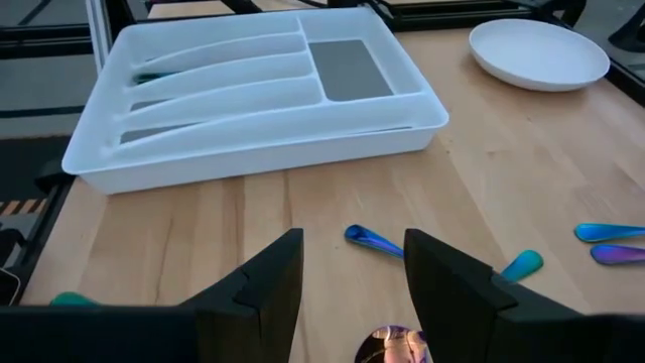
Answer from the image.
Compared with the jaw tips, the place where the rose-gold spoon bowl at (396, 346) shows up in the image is lower.
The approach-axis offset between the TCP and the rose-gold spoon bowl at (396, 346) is 3 in.
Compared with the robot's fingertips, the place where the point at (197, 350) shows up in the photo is lower.
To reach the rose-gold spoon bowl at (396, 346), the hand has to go right.
